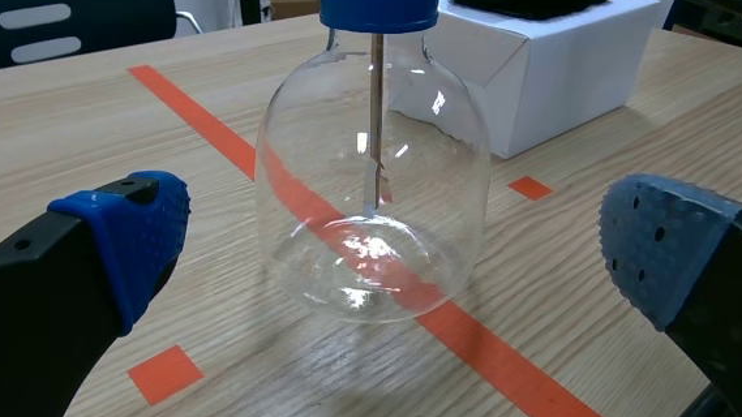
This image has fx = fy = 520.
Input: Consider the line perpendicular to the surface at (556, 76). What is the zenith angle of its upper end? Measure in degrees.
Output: 89°
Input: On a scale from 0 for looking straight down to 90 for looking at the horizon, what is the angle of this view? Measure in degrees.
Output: 55°
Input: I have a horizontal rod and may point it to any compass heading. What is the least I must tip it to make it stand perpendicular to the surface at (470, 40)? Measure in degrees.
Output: 2°
